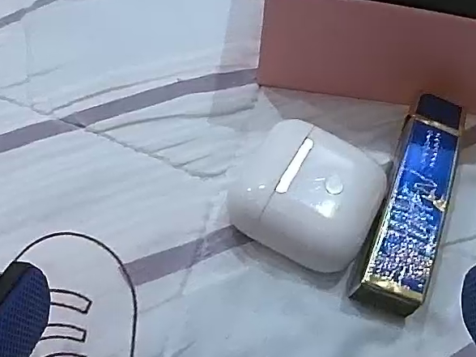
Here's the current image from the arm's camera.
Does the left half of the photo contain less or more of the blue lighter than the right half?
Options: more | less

less

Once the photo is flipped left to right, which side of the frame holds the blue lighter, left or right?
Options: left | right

left

